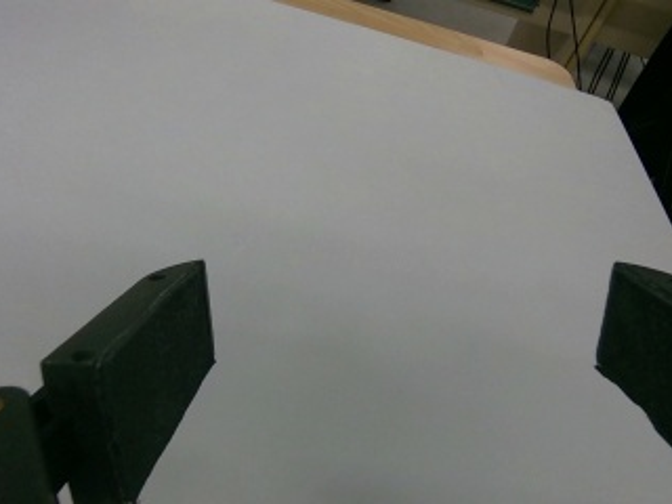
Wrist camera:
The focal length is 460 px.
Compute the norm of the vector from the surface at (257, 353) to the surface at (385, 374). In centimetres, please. 4.6 cm.
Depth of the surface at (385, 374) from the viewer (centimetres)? 16.2 cm.
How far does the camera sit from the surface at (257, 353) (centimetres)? 15.9 cm.
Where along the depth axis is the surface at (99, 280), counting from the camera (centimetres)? 16.7 cm.
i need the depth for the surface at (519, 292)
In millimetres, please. 199 mm.
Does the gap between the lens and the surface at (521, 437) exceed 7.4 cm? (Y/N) Y.
